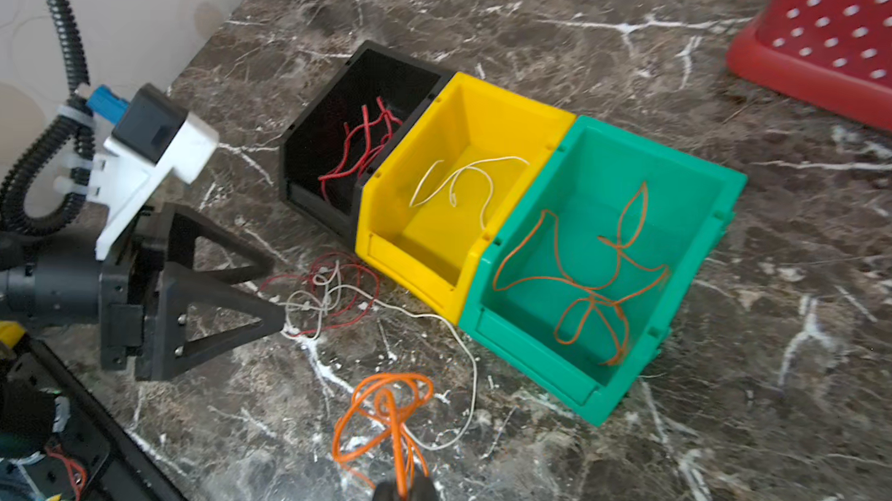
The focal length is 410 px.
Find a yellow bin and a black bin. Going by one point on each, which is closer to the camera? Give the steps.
Yellow bin: at (424, 238), depth ≈ 40.9 cm
Black bin: at (379, 72), depth ≈ 45.4 cm
Depths: 40.9 < 45.4
Closer: yellow bin
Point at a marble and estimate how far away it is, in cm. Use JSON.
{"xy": [776, 498], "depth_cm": 26.4}
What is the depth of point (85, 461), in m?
0.402
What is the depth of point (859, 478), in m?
0.257
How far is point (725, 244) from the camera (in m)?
0.335
